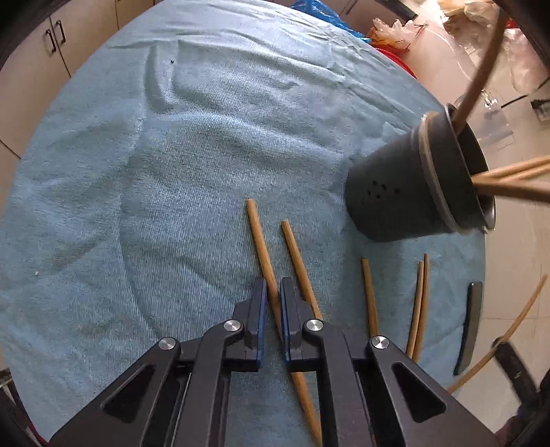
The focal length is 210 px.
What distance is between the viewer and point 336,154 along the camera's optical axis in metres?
0.164

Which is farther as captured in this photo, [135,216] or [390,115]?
[390,115]

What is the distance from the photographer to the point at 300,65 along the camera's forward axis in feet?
0.581

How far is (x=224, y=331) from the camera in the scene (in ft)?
0.241

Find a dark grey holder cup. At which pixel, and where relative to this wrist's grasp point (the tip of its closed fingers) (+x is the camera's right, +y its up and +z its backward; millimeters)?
(406, 193), offset (77, 56, 27)

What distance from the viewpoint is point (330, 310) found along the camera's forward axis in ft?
0.456

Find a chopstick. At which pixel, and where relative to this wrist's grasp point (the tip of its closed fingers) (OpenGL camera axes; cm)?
(260, 237), offset (-0.8, 3.0, 0.1)

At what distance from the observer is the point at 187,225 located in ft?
0.393

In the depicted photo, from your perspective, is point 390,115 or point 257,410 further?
point 390,115

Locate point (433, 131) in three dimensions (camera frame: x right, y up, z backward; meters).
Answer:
(0.084, 0.051, -0.078)

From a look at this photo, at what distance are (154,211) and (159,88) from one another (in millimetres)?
107

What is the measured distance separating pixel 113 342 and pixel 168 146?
135 mm

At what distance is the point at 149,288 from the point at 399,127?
0.997 ft

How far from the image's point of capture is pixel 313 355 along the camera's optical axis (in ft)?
0.220

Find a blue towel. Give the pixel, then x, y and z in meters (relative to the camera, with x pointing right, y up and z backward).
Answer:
(172,172), at (-0.065, 0.037, -0.122)

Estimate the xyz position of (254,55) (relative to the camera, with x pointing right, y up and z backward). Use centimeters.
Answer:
(-1.9, 17.6, -16.1)

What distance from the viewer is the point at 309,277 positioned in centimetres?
13.9

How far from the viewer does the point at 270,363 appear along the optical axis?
0.393 feet

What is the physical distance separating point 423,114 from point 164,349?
426mm

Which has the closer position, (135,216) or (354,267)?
(135,216)
